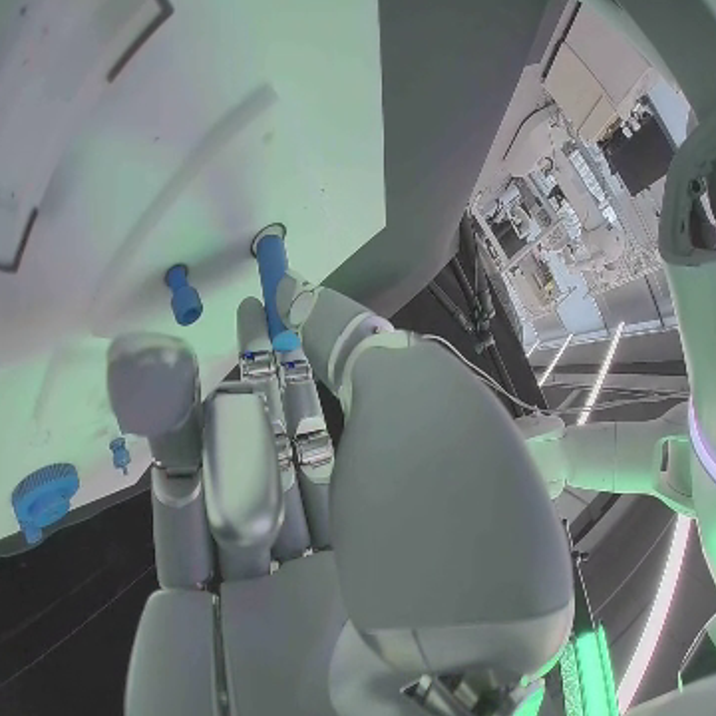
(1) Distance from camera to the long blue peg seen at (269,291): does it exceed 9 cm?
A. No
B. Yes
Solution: B. Yes
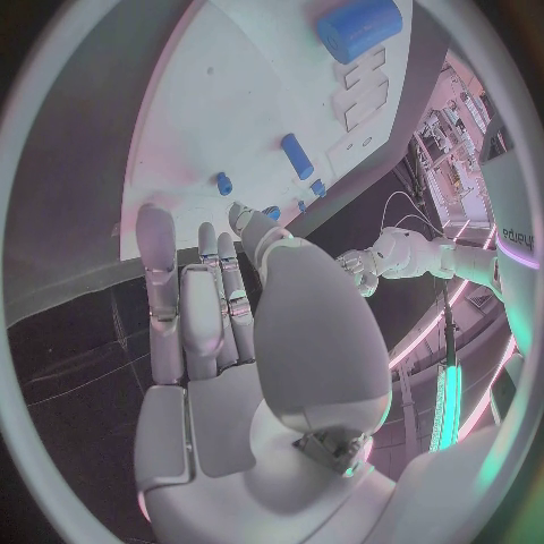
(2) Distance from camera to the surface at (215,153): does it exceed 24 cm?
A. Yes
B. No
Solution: B. No
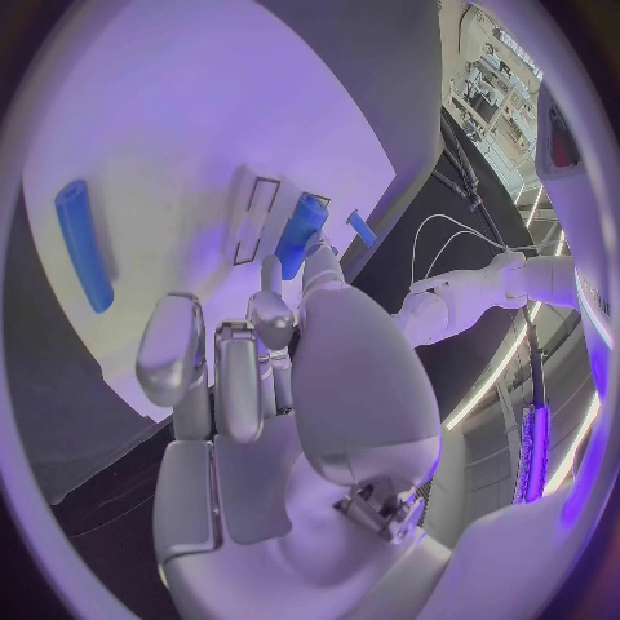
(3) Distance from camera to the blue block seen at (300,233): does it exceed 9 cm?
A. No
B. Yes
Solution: B. Yes
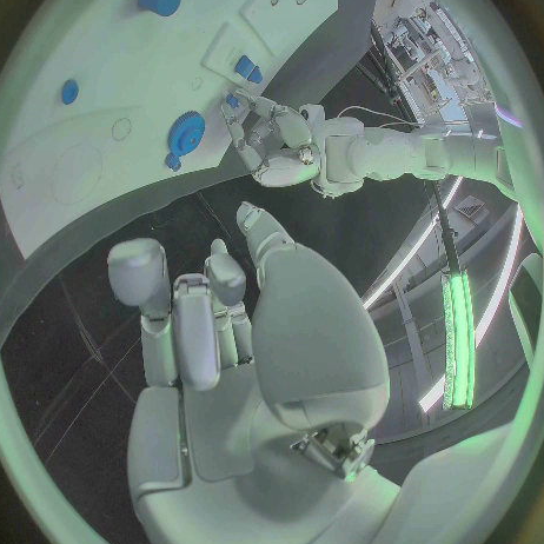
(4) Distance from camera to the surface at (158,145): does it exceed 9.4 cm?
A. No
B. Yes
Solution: B. Yes
